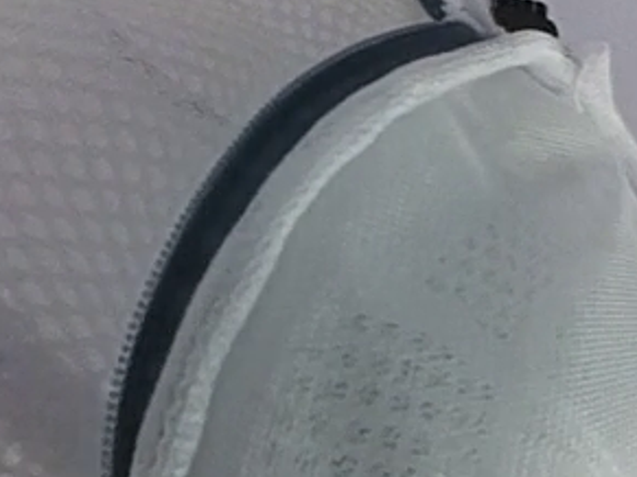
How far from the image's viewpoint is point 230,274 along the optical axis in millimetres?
73

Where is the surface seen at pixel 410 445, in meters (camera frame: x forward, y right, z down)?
(0.082, 0.010, 0.023)

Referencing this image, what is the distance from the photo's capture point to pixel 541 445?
0.09 meters

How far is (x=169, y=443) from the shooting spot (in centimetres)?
6.7

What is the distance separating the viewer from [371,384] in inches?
3.23

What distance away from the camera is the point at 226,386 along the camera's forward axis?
0.236ft

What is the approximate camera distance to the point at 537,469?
0.287 ft

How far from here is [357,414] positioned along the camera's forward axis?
0.264ft

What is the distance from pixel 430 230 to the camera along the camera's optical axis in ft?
0.29

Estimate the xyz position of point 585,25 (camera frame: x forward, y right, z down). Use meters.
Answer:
(0.853, 0.318, -0.268)

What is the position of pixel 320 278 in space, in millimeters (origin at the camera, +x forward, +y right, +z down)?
(81, 0, 4)

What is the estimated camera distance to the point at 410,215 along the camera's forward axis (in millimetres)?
88
